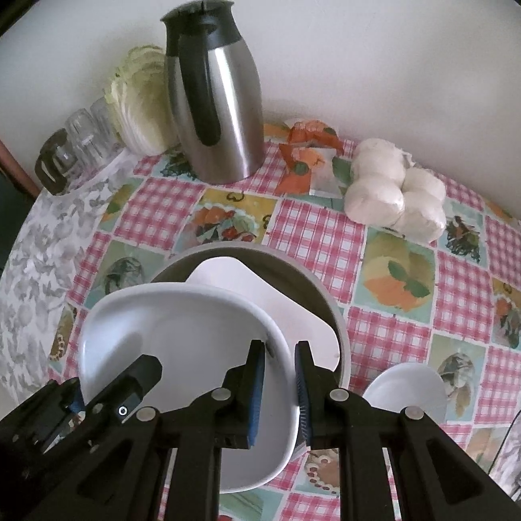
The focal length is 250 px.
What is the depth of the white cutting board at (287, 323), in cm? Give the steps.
Real size ≈ 16.5 cm
Endpoints: (201, 263), (339, 359)
Size in pixels = √((339 - 201)² + (359 - 263)²) = 168 px
Distance = focal length × real size / size in pixels = 250 × 16.5 / 168 = 24.6 cm
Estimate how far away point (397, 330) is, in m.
0.281
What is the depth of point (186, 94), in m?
0.171
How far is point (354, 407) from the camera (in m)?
0.072
